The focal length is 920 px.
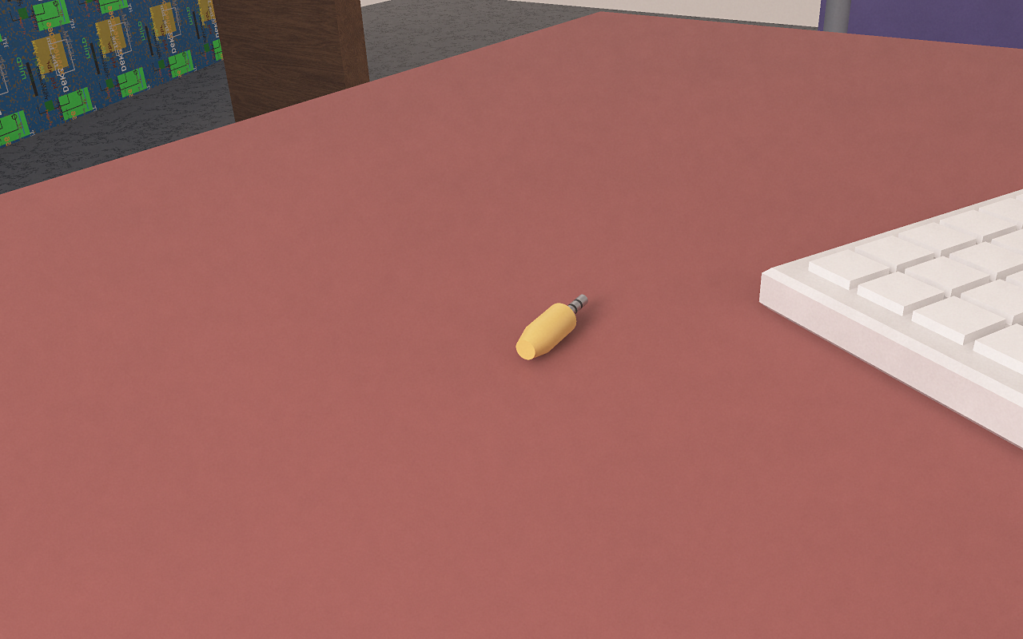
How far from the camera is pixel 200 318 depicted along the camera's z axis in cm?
29.9

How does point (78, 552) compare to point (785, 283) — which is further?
point (785, 283)

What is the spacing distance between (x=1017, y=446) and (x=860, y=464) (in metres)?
0.039

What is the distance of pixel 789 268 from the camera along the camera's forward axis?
279 mm

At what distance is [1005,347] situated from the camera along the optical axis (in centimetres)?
22.8

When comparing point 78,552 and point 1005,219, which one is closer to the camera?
point 78,552

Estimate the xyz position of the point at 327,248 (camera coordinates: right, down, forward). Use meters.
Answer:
(-0.069, -0.026, 0.344)

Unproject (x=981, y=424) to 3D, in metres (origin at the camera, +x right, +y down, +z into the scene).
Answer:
(0.115, 0.026, 0.225)

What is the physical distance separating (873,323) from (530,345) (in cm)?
9.4

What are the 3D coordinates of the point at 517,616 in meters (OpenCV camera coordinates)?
(0.001, 0.058, 0.180)

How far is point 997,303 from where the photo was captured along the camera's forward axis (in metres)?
0.248

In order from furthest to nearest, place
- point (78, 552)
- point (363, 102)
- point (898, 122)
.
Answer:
point (363, 102) → point (898, 122) → point (78, 552)

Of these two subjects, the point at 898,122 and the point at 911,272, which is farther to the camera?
the point at 898,122

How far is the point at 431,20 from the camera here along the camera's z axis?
498.6 cm

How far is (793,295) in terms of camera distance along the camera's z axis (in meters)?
0.273

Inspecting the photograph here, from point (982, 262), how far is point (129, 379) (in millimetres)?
252

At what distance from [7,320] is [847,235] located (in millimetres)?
291

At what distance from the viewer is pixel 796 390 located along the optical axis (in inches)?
9.67

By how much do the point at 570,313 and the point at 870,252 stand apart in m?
0.094

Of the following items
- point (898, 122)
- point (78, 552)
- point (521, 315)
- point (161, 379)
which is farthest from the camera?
point (898, 122)

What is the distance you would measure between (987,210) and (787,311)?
8.7cm

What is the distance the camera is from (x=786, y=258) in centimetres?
31.9

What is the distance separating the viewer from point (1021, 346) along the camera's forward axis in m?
0.228
